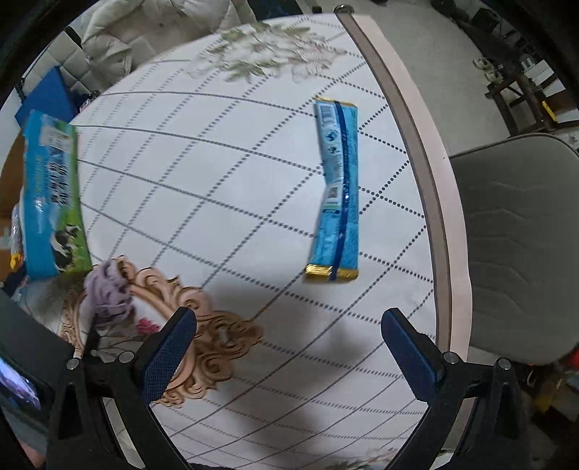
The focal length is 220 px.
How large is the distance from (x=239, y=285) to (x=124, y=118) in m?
0.278

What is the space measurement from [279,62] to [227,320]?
11.56 inches

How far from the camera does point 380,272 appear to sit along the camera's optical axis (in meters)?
0.200

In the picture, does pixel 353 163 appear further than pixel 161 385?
Yes

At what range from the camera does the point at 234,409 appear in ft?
0.701

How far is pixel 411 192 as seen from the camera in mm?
195

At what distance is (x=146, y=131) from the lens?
20.5cm

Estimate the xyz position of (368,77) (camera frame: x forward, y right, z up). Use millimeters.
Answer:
(190, 92, 192)

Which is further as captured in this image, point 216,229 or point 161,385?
point 216,229

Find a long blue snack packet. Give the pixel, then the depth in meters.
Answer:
(336, 195), 0.173 meters

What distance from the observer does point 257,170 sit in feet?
0.662

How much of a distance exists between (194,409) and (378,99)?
1.451 ft

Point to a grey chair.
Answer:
(513, 246)

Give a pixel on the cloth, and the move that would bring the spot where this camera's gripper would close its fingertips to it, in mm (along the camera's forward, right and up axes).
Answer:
[108, 289], offset (52, -199, -12)

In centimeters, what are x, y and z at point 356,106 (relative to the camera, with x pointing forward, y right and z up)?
(19.3, 7.1, 14.6)

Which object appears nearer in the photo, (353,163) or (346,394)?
(353,163)

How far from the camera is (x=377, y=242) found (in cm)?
19.9

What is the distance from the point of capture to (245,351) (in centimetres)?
20.9

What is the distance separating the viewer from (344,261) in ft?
0.587

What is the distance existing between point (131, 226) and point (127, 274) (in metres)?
0.058
